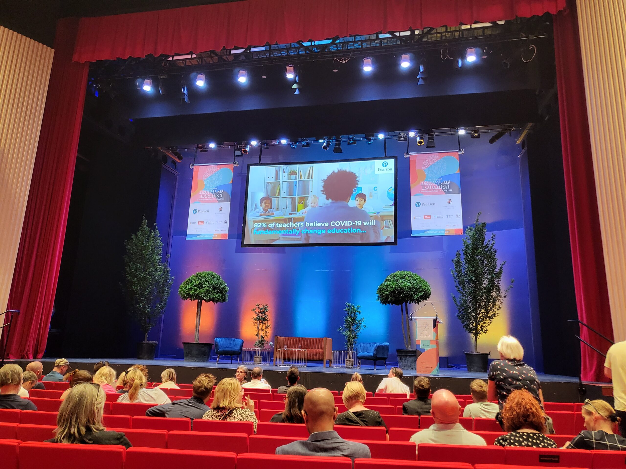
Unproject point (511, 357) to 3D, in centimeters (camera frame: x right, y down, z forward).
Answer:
(140, 86, 304)

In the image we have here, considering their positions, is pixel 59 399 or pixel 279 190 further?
pixel 279 190

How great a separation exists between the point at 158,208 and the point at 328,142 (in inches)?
205

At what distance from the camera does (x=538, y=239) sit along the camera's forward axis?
381 inches

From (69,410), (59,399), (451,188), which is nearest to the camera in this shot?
(69,410)

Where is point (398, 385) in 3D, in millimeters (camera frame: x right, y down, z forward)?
(1030, 1823, 5230)

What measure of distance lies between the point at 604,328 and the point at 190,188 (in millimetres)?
11075

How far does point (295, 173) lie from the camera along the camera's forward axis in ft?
37.9

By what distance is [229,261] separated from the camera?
1280 centimetres

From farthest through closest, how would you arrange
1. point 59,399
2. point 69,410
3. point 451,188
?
point 451,188 > point 59,399 > point 69,410

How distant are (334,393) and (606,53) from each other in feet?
20.6

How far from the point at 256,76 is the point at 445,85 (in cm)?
429

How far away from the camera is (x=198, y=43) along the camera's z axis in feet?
26.6

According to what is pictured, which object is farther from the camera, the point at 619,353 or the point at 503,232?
the point at 503,232

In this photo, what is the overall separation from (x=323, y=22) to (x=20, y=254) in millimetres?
6975

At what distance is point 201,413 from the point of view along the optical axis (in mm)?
3045

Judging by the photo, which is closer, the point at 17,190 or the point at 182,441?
the point at 182,441

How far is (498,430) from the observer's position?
3.01 metres

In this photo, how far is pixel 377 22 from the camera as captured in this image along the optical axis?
7488mm

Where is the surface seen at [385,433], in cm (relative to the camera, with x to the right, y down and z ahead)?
(41, 112, 244)

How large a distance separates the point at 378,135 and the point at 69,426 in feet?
32.6

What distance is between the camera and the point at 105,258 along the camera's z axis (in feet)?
34.6

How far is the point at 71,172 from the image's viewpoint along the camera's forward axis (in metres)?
8.59
